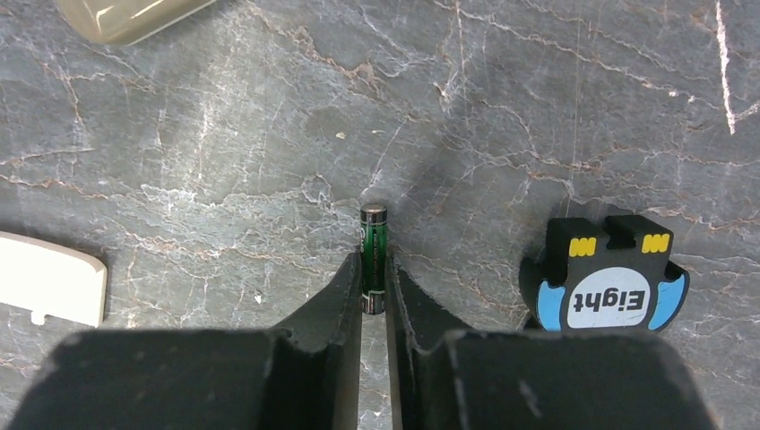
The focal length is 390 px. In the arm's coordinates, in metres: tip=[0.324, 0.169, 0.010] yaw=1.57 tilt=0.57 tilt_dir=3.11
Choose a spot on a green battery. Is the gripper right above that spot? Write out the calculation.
Green battery: at (373, 210)
Where the gripper would land: (373, 256)
Error right in the image: about 0.000 m
Error up in the image: about 0.022 m
Image right, in the arm's axes = (cos(yaw), sin(yaw)) = (cos(1.57), sin(1.57)) = (0.001, 1.000)
Image up, in the arm's axes = (-sin(yaw), cos(yaw)) = (-1.000, 0.001)
Move = error right * image right + error up * image up = 0.000 * (0.001, 1.000) + 0.022 * (-1.000, 0.001) = (-0.022, 0.000) m
Target = tip + move = (0.324, 0.169) + (-0.022, 0.000) = (0.302, 0.169) m
Distance to move = sqrt((-0.022)^2 + 0.000^2) = 0.022 m
Lined up (within 0.02 m)? 0.022 >= 0.02, so no
